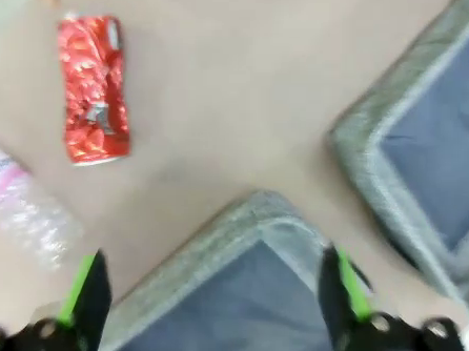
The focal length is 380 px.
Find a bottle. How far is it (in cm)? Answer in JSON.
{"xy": [0, 188], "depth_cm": 30.9}
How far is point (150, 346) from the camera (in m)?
0.36
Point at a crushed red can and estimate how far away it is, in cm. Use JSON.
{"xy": [88, 39], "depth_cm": 28.8}
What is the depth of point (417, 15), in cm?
30.9
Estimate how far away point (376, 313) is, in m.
0.10
